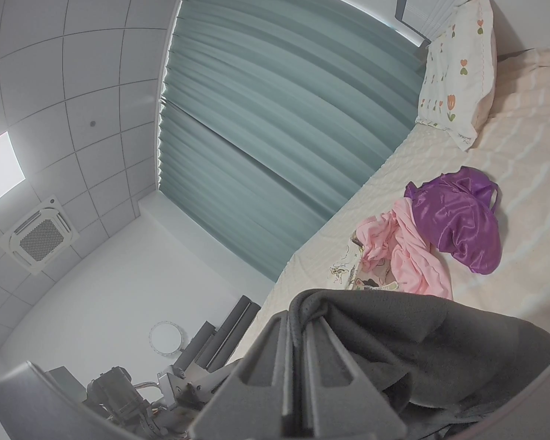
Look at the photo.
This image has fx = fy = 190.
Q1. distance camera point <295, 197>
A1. 2.0m

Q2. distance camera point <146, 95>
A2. 1.9m

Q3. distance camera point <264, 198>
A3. 2.2m

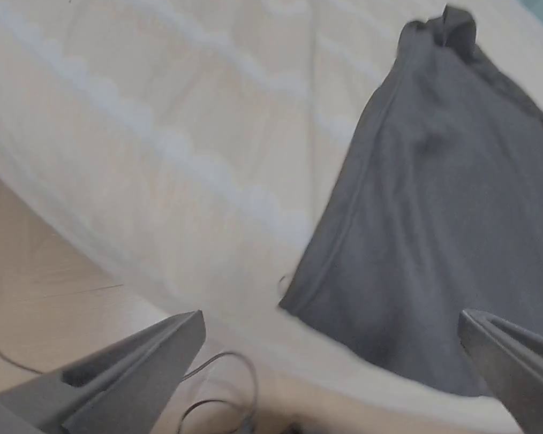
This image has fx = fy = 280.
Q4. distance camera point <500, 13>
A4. 0.4m

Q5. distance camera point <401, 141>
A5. 0.2m

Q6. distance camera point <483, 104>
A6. 0.2m

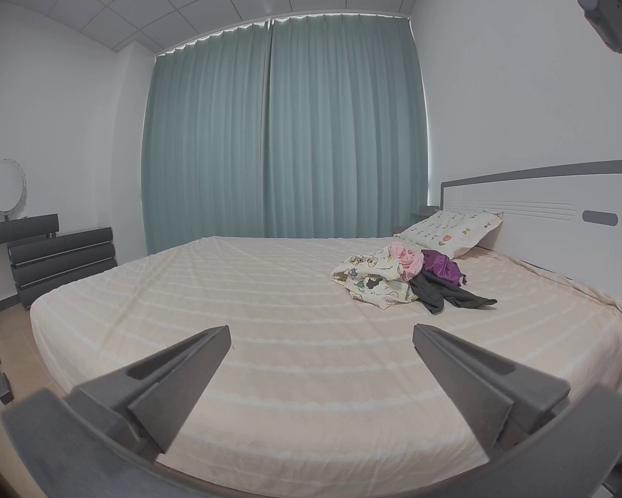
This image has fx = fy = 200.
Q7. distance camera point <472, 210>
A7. 1.0m

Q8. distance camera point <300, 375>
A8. 0.3m

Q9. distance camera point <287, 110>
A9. 1.7m

